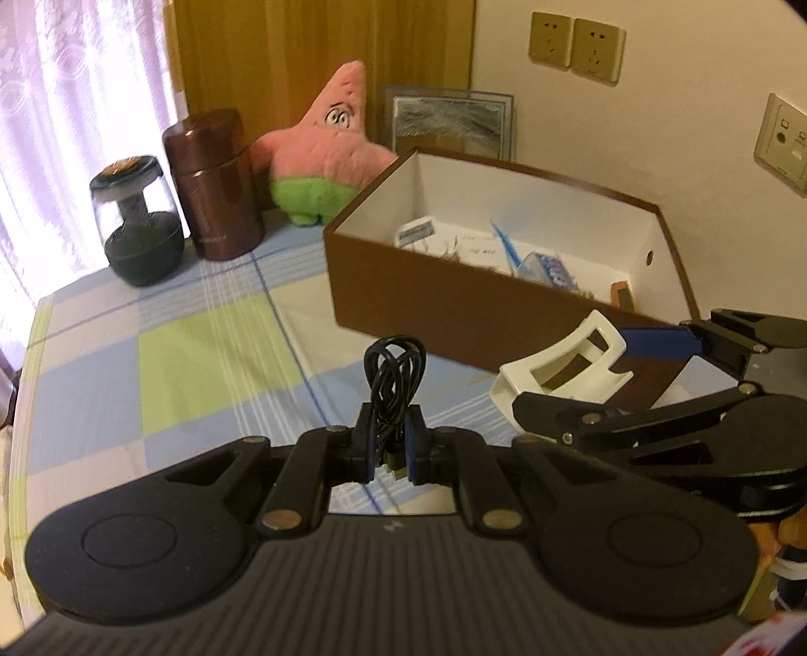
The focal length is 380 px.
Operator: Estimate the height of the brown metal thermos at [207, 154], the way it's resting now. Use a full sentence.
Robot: As it sits, the brown metal thermos at [207, 154] is 7.3 inches tall.
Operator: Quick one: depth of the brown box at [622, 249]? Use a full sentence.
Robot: The range from the camera to the brown box at [622, 249] is 17.4 inches.
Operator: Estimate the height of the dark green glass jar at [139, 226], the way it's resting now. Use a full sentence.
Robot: The dark green glass jar at [139, 226] stands 6.3 inches high.
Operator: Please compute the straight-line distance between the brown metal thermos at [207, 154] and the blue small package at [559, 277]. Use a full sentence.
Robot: The segment joining the brown metal thermos at [207, 154] and the blue small package at [559, 277] has a length of 16.9 inches.
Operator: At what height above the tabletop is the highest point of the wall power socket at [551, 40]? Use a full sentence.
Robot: Measured up from the tabletop, the highest point of the wall power socket at [551, 40] is at 13.3 inches.
